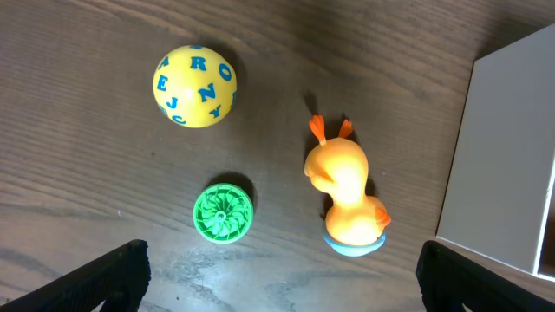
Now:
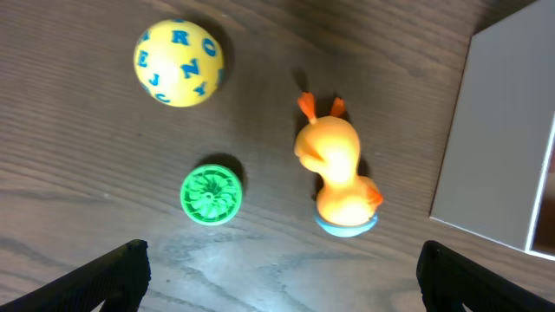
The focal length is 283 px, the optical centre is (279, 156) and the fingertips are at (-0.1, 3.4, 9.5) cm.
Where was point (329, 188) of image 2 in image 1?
[338, 208]
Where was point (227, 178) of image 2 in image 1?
[239, 197]
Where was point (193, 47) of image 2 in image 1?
[210, 72]
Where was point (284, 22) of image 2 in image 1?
[295, 47]
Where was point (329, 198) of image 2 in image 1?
[339, 217]
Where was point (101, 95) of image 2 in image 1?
[118, 115]
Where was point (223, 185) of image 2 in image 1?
[235, 204]
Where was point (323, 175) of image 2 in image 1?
[333, 195]
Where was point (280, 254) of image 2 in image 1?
[289, 272]
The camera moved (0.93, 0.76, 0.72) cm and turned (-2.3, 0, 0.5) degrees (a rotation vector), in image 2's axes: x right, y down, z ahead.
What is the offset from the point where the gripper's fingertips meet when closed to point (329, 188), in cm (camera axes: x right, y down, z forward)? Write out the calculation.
In image 1: (338, 208)
Lens distortion: small
Without the rotation = (338, 208) rotated by (2.3, 0, -0.5) degrees = (338, 196)
Shift in x = 338 - 329 = 9 px, too small to triangulate
Depth ≈ 23.1 cm
Right of the camera = (x - centre x) × depth / focal length = (329 - 279) × 23.1 / 283 = 4.1 cm
Down from the camera = (y - centre y) × depth / focal length = (188 - 156) × 23.1 / 283 = 2.6 cm
Offset = (right, down, depth) - fingertips = (4.1, 2.6, 23.1) - (-0.1, 3.4, 9.5) = (4.2, -0.8, 13.6) cm
Between the fingers? no
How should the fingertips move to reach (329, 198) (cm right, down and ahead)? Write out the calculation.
In image 1: (339, 217)
Lens distortion: small
Without the rotation = (339, 217) rotated by (2.3, 0, -0.5) degrees = (339, 205)
Shift in x = 339 - 329 = 10 px
Pixels from centre = 339 - 279 = 60 px
Depth = (focal length × move right - pixels from centre × move ahead) / shift = (283 × 0.93 - 60 × 0.72) / 10 = (263.19 - 43.2) / 10 = 219.99 / 10 = 22.0 cm
Right of the camera = (x - centre x) × depth / focal length = (329 - 279) × 22.0 / 283 = 3.9 cm
Down from the camera = (y - centre y) × depth / focal length = (198 - 156) × 22.0 / 283 = 3.3 cm
Offset = (right, down, depth) - fingertips = (3.9, 3.3, 22.0) - (-0.1, 3.4, 9.5) = (4.0, -0.1, 12.5) cm
Between the fingers? no
